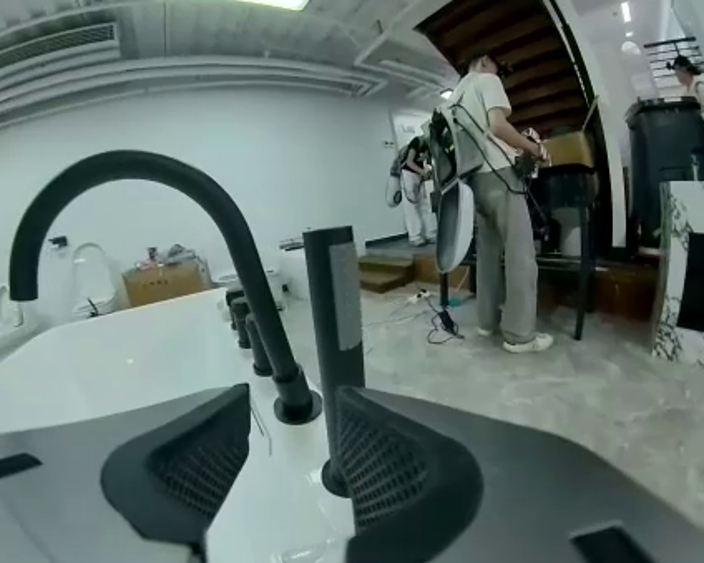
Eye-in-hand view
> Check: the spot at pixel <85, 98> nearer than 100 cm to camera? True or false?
false
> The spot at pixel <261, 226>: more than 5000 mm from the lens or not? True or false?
false
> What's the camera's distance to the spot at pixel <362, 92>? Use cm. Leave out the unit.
359.7
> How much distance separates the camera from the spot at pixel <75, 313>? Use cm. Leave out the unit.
140.0
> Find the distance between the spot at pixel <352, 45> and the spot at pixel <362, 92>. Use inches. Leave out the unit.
33.1
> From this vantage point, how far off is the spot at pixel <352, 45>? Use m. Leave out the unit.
2.802
